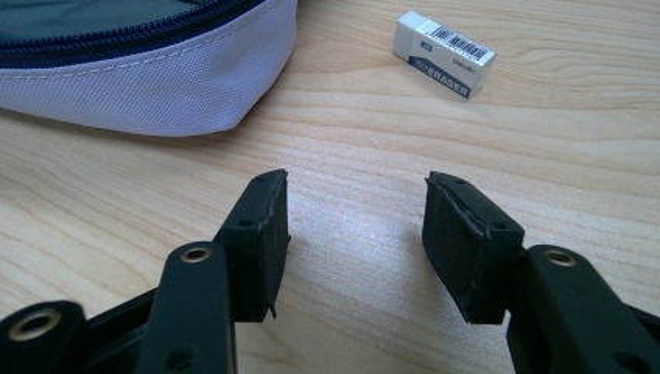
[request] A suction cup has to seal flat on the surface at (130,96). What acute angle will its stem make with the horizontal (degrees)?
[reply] 6
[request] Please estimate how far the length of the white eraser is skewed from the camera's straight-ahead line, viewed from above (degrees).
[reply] 42
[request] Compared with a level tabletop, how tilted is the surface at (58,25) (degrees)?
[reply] 3
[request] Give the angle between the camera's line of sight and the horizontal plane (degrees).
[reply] 60
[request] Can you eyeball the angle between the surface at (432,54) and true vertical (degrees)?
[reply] 1
